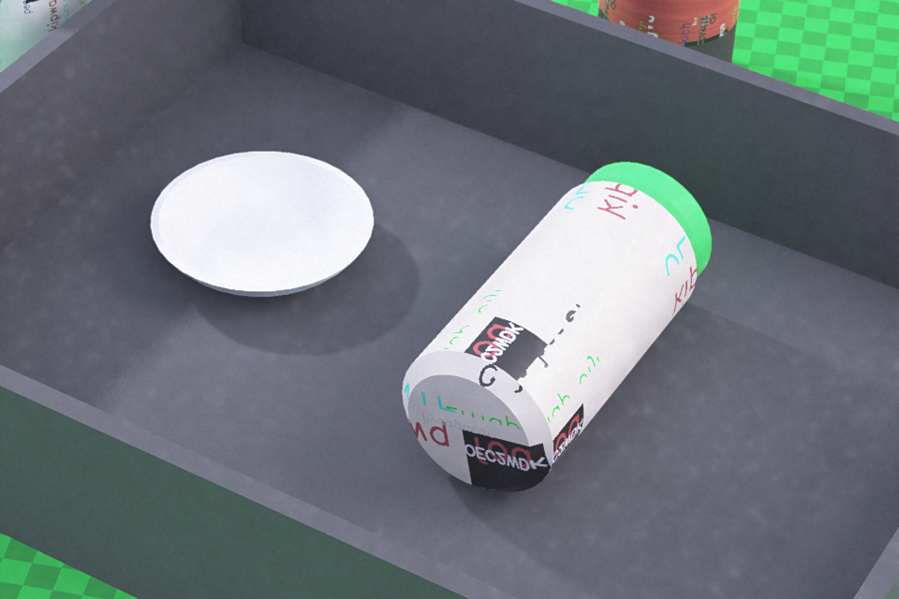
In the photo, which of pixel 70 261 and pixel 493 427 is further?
pixel 70 261

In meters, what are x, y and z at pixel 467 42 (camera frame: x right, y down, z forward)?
(0.008, -0.107, 1.049)

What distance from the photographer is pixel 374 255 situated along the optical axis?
101.0 cm

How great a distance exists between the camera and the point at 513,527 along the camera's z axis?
0.898 m

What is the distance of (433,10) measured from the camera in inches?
41.28

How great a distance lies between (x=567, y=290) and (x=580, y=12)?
160 millimetres

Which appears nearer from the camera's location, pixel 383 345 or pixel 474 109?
pixel 383 345

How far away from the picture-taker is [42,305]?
38.65 inches

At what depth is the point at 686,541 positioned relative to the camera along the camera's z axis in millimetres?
896

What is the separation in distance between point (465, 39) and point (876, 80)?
0.195 metres

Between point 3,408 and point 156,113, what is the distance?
25.6 cm

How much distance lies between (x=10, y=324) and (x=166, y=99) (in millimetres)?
150

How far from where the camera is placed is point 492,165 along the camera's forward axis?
3.468 feet

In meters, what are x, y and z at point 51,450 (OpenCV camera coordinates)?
(-0.133, 0.051, 0.847)

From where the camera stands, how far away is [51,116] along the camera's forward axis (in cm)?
100.3

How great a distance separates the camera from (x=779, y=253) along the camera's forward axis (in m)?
1.019

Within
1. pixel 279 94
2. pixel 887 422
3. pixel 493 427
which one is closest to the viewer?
pixel 493 427

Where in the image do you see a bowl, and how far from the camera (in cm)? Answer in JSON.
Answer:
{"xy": [261, 223], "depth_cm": 101.7}
